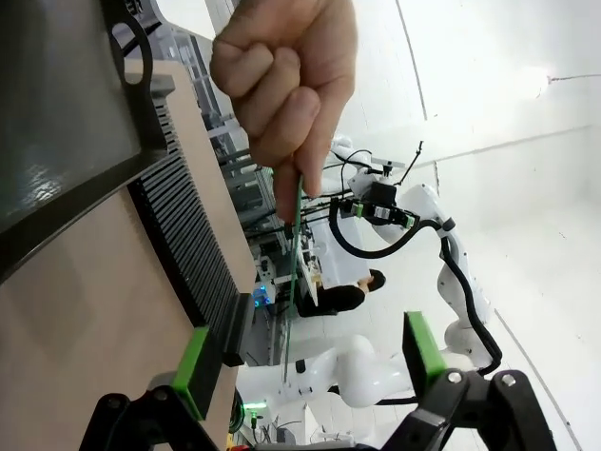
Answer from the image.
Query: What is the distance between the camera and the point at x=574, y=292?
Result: 3.07 meters
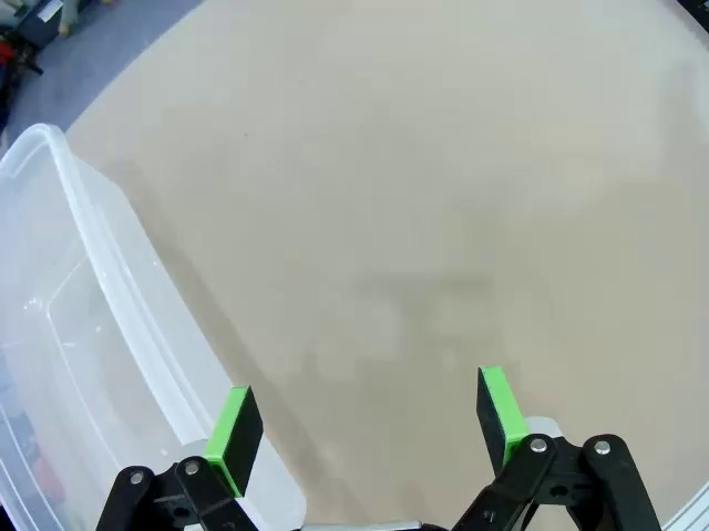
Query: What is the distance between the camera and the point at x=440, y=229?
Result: 0.25 meters
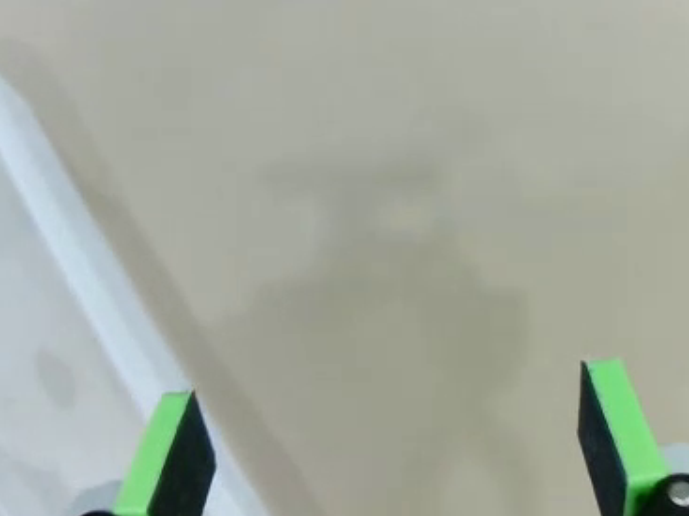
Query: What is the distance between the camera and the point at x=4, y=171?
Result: 0.34 meters
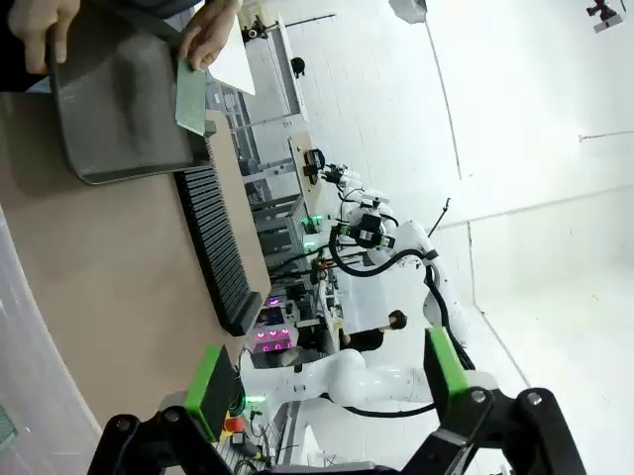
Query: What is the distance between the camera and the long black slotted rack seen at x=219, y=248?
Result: 0.78 meters
